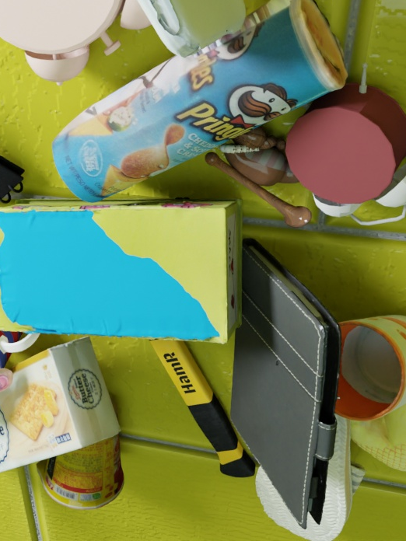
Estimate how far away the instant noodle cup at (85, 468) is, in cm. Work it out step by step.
Edge pixels: (44, 487), (121, 461)
Physical size ≈ 9.6 cm
Size in pixels = sqrt((121 - 44)^2 + (487 - 461)^2) = 81 px
Focal length ≈ 710 px
Depth = focal length * physical size / size in pixels = 710 * 9.6 / 81 = 84.1 cm
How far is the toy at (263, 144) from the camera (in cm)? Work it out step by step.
Edge pixels: (208, 153), (304, 226)
Physical size ≈ 9.9 cm
Size in pixels = sqrt((304 - 208)^2 + (226 - 153)^2) = 121 px
Depth = focal length * physical size / size in pixels = 710 * 9.9 / 121 = 58.1 cm
